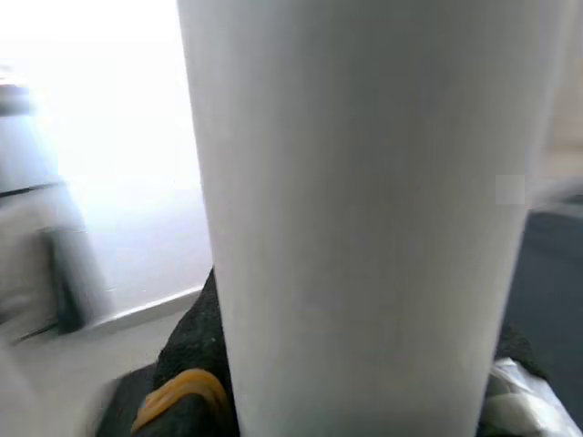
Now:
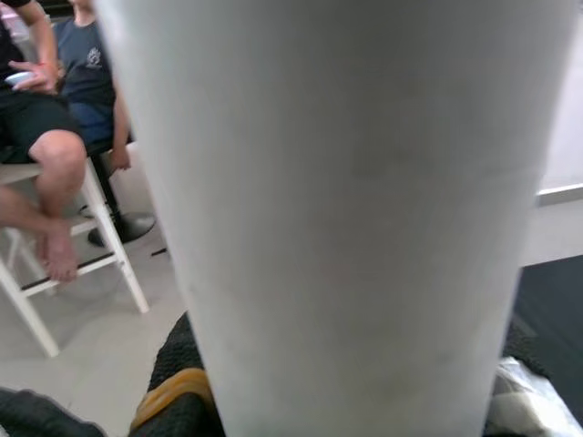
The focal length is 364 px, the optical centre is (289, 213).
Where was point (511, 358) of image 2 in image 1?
on the gripper
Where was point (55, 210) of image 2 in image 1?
out of view
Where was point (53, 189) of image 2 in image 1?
out of view
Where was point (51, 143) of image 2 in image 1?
out of view
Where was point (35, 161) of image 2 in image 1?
out of view
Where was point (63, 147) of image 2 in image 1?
out of view
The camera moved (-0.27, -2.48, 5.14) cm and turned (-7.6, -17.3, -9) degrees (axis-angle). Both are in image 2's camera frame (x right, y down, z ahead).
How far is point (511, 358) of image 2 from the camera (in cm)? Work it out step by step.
Same point in image 1: it moves with the camera, so can't triangulate
Depth ≈ 6.2 cm
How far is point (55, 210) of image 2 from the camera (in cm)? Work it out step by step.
Same point in image 1: out of view, so can't triangulate
Depth ≈ 99.1 cm
